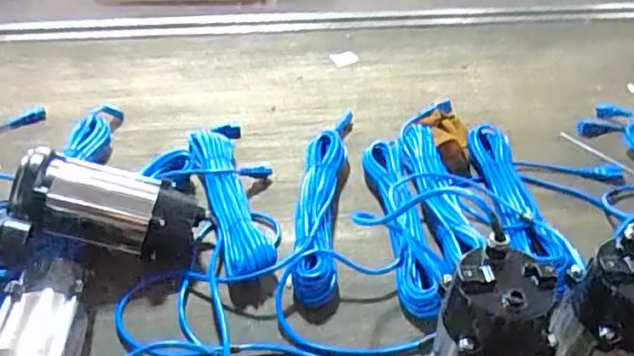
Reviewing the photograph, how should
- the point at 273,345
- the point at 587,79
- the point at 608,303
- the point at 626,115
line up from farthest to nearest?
the point at 587,79
the point at 626,115
the point at 273,345
the point at 608,303

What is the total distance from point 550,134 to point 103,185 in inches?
32.95

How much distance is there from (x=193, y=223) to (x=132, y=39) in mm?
822

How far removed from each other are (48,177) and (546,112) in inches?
37.18

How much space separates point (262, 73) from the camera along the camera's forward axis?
1.32 metres

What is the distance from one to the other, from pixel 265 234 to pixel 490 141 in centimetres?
43.4

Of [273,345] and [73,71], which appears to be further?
[73,71]

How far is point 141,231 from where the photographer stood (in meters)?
0.81

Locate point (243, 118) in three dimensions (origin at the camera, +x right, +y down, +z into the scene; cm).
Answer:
(-14.9, -12.0, 118.0)

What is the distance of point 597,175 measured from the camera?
99.7 centimetres

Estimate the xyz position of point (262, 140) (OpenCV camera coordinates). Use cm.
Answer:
(-10.5, -7.3, 111.7)

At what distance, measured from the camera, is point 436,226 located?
2.776 feet

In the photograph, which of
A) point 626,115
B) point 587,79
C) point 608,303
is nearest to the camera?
point 608,303

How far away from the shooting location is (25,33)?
4.781ft

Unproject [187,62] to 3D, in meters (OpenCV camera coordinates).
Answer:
(-0.304, -0.270, 1.363)

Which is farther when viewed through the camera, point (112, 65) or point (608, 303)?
point (112, 65)

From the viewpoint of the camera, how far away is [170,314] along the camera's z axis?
791 mm

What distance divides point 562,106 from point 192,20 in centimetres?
93.7

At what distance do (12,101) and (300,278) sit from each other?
843 mm

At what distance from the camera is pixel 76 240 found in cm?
81.7

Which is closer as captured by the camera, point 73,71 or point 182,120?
point 182,120

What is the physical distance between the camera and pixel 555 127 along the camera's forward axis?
3.851ft

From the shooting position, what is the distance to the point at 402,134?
103.0cm
